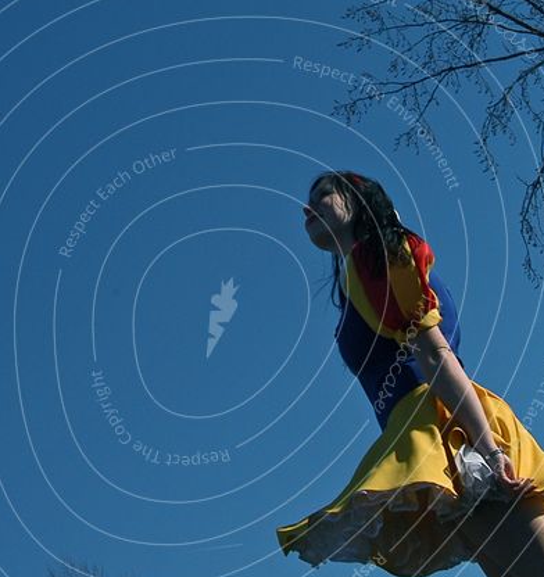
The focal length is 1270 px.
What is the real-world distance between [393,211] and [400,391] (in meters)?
0.62

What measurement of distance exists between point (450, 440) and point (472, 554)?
14.9 inches

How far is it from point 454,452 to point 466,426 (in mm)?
105

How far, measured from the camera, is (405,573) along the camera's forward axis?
411 centimetres

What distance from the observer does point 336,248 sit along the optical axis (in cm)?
439

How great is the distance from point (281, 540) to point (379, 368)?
0.69 meters

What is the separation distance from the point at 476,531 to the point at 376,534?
33 centimetres

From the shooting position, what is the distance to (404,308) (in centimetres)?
420

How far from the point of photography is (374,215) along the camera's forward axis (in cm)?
435

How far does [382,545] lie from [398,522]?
0.30 ft

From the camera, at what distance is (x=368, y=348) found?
14.3ft

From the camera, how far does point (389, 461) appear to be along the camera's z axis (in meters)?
4.05

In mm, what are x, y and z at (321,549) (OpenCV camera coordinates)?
(158, 835, 4026)

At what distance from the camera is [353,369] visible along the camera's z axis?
4436 millimetres

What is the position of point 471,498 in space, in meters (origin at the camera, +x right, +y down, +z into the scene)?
(0.62, 0.66, 3.98)

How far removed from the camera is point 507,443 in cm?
409

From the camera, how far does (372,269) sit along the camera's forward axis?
428cm

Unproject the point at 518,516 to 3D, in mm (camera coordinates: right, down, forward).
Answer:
(771, 716, 3982)
